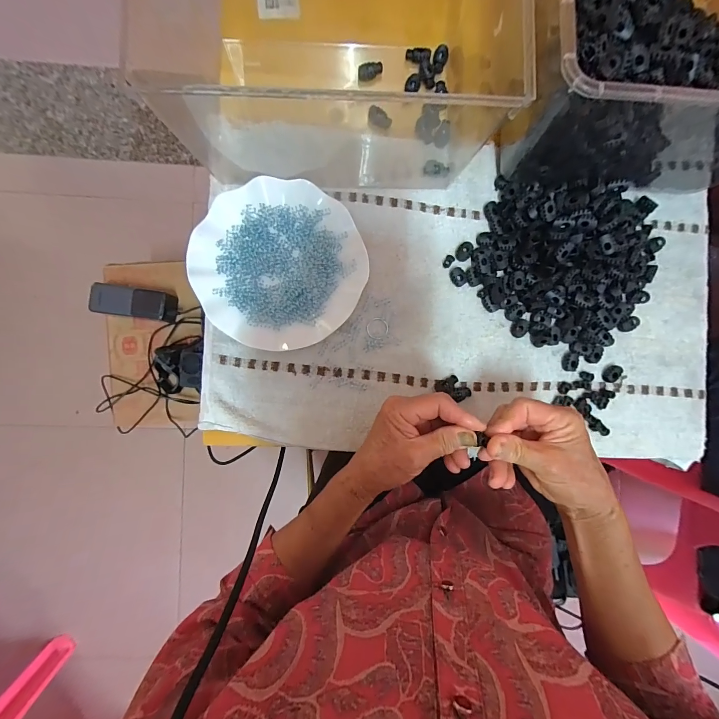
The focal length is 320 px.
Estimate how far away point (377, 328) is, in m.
0.374
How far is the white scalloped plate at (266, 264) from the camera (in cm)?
36.3
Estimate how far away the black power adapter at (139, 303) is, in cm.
61.0
